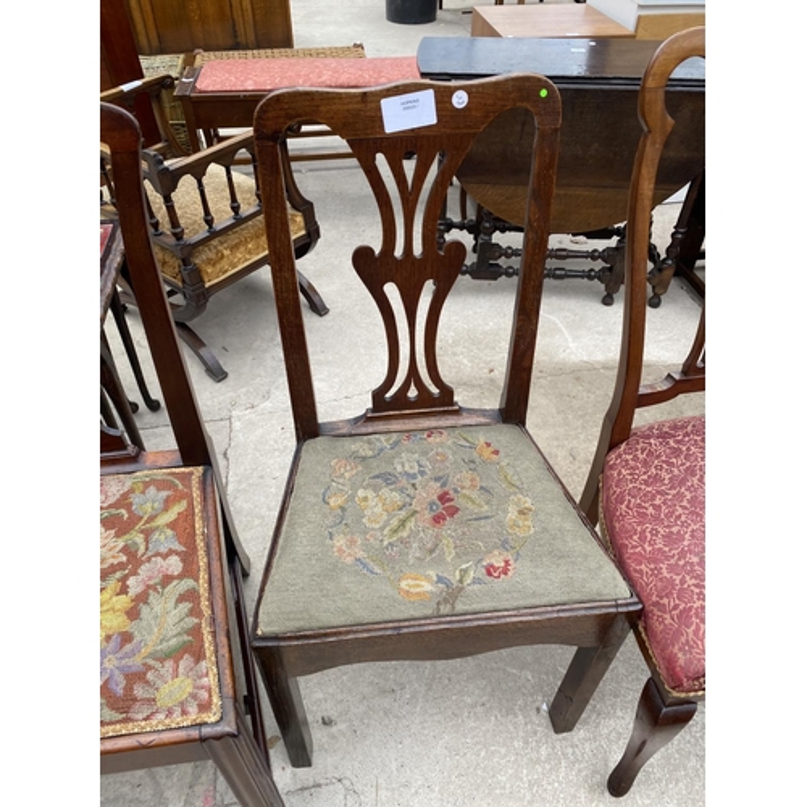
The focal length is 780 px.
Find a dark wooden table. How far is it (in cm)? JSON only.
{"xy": [580, 137], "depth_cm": 181.8}
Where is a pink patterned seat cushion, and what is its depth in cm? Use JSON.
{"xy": [664, 539], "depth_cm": 102.8}
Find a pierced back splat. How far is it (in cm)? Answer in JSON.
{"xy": [410, 239], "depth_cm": 105.7}
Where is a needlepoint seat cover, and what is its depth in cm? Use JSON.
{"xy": [428, 531], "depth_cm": 103.8}
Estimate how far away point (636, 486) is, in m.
1.097
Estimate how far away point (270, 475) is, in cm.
165.8
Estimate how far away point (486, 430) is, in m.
1.189
